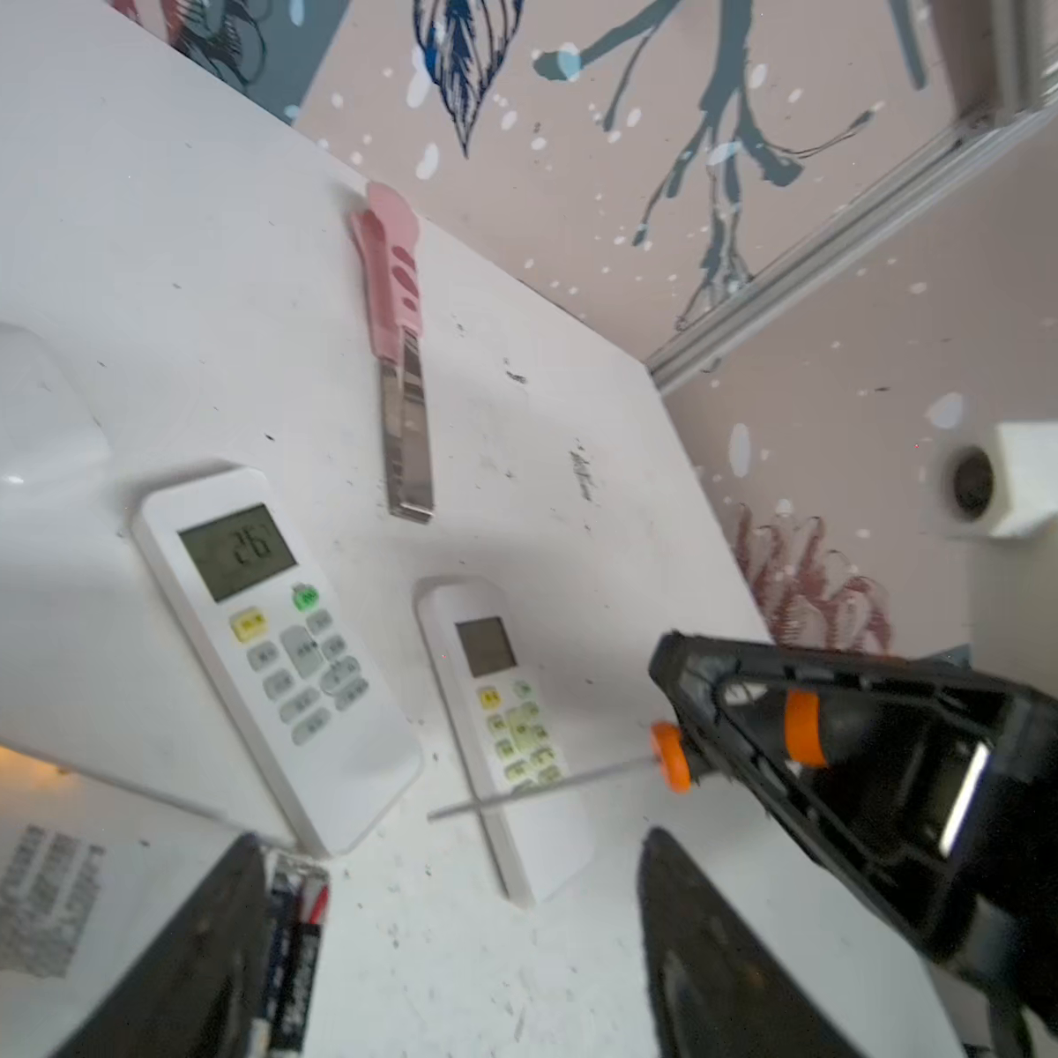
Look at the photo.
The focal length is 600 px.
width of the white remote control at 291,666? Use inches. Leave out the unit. 2.2
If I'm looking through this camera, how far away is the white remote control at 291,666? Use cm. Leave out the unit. 21.0
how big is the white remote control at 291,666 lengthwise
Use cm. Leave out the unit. 13.0
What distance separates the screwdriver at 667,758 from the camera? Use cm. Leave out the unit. 17.7
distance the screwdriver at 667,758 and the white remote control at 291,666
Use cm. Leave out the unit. 12.7
